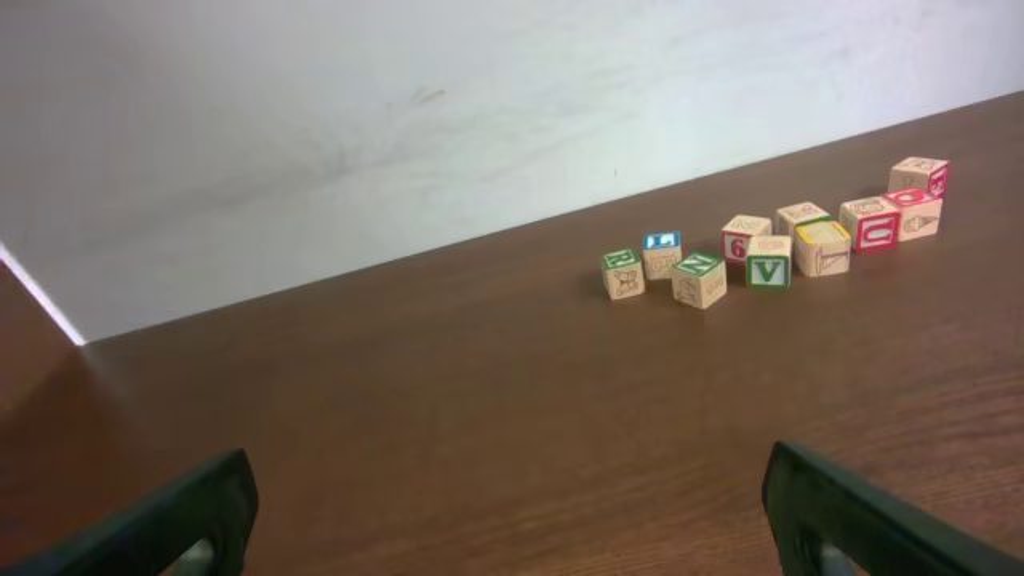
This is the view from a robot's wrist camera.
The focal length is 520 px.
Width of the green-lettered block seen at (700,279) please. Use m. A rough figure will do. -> 0.04 metres.
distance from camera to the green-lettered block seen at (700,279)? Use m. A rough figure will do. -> 0.39 metres.
